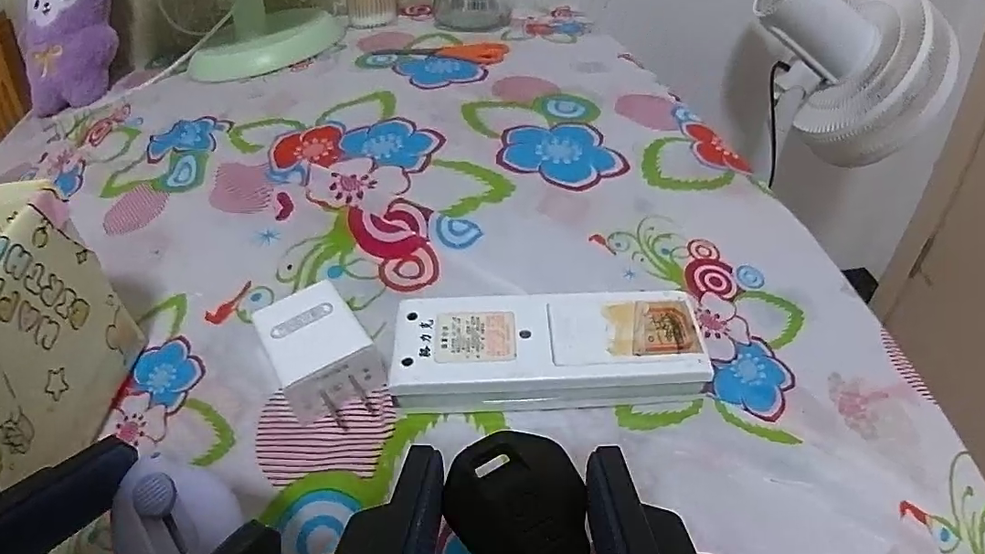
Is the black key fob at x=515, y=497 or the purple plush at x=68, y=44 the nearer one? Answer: The black key fob
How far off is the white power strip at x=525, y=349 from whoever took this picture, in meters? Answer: 0.202 meters
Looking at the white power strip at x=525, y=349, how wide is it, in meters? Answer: 0.045 meters
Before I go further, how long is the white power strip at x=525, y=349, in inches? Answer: 4.6 inches
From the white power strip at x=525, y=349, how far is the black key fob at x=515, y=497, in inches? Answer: 3.5 inches
